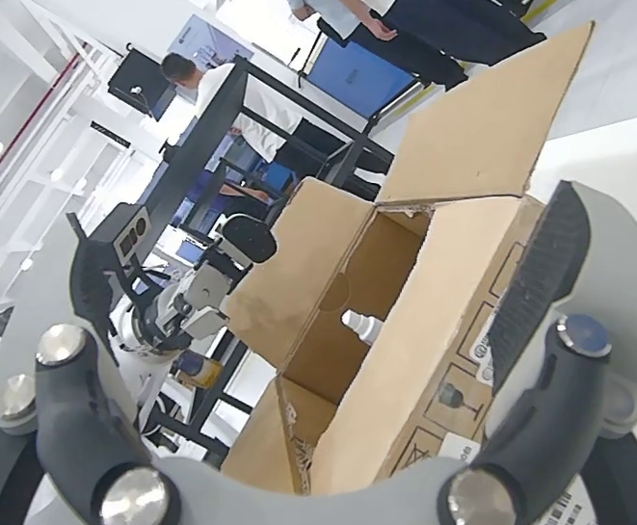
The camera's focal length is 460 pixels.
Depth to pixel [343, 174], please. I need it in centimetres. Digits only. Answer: 106.3
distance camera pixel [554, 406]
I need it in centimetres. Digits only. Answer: 7.5
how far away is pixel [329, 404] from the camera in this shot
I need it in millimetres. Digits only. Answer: 524
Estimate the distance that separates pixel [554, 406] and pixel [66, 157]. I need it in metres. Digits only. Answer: 6.564
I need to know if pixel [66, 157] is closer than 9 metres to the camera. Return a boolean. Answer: True
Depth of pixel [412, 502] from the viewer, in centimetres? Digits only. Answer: 6.8
